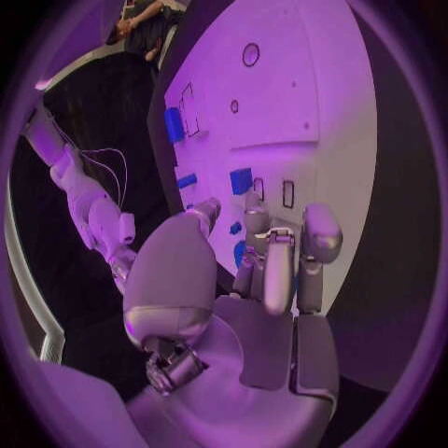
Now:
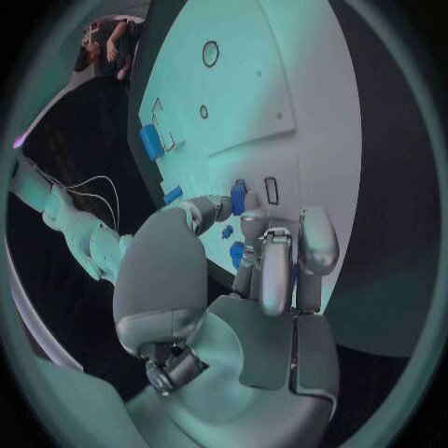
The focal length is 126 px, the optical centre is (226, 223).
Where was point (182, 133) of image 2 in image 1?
[208, 122]
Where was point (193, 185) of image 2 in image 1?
[209, 175]
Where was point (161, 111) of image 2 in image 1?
[191, 96]
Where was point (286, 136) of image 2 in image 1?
[308, 146]
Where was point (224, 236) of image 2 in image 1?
[231, 232]
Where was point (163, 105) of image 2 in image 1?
[194, 90]
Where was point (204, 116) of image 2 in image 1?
[234, 110]
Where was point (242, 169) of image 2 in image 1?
[262, 168]
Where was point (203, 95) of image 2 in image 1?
[236, 91]
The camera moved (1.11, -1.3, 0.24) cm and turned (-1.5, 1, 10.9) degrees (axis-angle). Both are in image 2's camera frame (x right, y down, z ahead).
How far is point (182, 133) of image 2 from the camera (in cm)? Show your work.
Same point in image 1: (208, 122)
Lens distortion: too large to triangulate
Depth ≈ 16.1 cm
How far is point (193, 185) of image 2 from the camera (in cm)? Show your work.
Same point in image 1: (209, 175)
Lens distortion: too large to triangulate
Depth ≈ 21.4 cm
